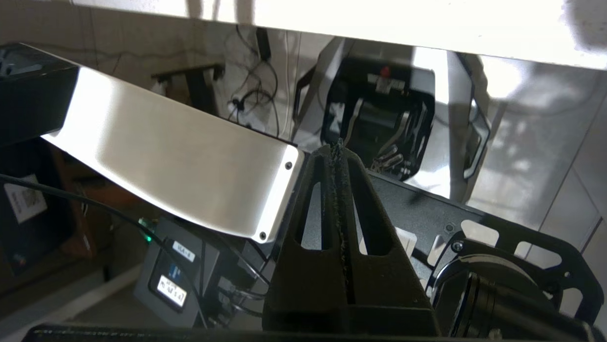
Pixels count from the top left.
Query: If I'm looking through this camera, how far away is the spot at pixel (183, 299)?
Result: 16.1 inches
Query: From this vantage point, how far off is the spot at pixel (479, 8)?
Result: 9.2 inches
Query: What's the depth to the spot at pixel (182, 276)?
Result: 16.2 inches
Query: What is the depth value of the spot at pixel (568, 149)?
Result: 33.6 inches
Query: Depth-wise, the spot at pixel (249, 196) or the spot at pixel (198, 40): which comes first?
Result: the spot at pixel (249, 196)
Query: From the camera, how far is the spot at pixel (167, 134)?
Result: 10.0 inches
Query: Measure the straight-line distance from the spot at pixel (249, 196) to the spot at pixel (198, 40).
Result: 53.8 inches
